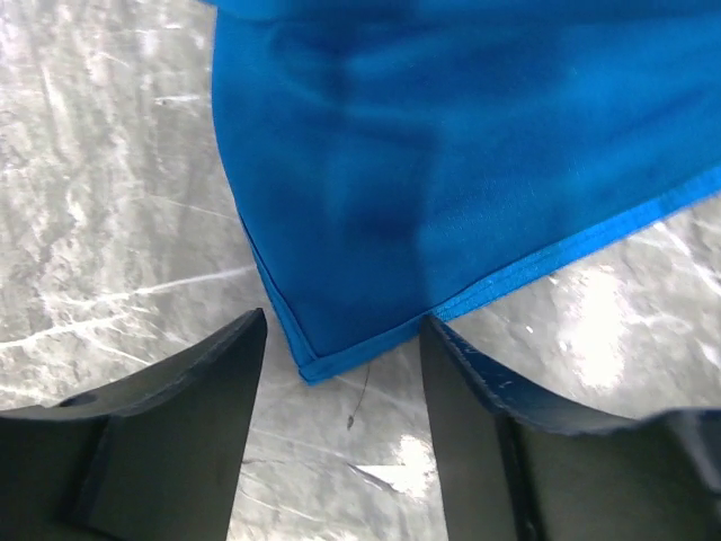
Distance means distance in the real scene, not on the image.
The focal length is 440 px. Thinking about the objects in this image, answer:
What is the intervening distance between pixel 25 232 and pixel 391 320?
5.77 inches

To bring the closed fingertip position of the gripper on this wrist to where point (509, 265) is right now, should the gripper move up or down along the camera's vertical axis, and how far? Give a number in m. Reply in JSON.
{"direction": "up", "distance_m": 0.020}

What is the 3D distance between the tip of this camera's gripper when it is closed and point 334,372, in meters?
0.021

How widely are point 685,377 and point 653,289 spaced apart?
1.24 inches

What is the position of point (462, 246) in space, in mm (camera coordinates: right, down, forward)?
(34, -9, 146)

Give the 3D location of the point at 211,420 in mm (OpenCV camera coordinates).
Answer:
(-33, 33, 97)

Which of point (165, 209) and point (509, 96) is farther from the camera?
point (165, 209)

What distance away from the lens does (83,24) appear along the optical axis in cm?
15.8

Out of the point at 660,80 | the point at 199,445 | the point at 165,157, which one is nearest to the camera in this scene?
the point at 199,445

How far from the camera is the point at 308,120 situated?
144 millimetres

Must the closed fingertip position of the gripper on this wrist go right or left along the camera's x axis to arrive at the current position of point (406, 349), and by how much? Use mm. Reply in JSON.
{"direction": "right", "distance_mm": 23}

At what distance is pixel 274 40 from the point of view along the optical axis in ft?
0.469

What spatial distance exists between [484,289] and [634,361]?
5.5 centimetres

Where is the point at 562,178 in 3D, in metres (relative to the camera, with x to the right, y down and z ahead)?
(0.064, -0.030, 0.138)

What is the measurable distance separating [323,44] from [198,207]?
2.80 inches

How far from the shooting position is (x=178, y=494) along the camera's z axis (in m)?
0.081

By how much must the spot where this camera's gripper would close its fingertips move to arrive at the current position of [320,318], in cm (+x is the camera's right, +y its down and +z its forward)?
(-0.8, -0.2, 0.6)

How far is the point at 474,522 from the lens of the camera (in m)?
0.080

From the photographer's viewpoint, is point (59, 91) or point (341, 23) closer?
point (341, 23)

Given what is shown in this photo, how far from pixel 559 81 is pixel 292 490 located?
0.170m

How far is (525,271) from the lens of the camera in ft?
0.478

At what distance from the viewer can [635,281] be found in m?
0.143

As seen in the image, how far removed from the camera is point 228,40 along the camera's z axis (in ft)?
0.484

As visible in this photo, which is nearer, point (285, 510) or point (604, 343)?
point (604, 343)

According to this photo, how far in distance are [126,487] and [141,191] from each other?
0.412 feet

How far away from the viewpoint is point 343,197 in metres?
0.147

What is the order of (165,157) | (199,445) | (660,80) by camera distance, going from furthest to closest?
1. (165,157)
2. (660,80)
3. (199,445)
